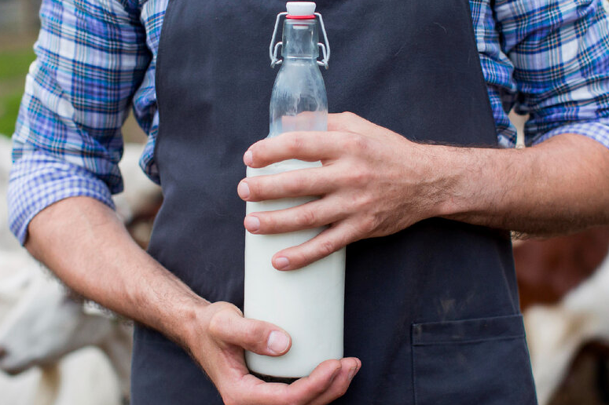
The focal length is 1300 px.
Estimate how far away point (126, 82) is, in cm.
133.1
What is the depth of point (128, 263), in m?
1.239
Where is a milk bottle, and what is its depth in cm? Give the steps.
Position in the image: (323, 276)
Endpoints: (292, 377), (298, 2)
Size in the image = sqrt((298 - 292)**2 + (377 - 2)**2) = 375 px
Actual size ~ 32.0 cm
Depth = focal length * actual size / size in the image = 1300 * 32.0 / 375 = 110.9 cm
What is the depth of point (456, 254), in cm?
119.5
